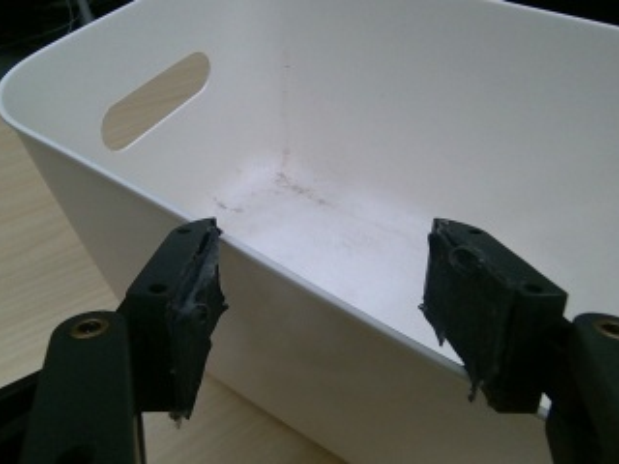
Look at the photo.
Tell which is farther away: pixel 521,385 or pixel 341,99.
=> I think pixel 341,99.
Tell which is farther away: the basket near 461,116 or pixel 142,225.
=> I think the basket near 461,116.
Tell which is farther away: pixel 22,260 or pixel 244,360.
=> I think pixel 22,260.
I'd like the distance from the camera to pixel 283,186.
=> Maybe 31.7 cm.
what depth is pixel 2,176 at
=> Roughly 32.2 cm from the viewpoint.
